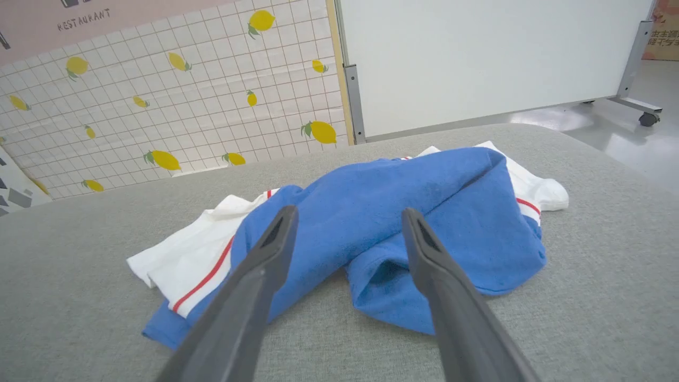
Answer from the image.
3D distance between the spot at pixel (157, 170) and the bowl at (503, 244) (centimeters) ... not found
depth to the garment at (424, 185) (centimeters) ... 20.0
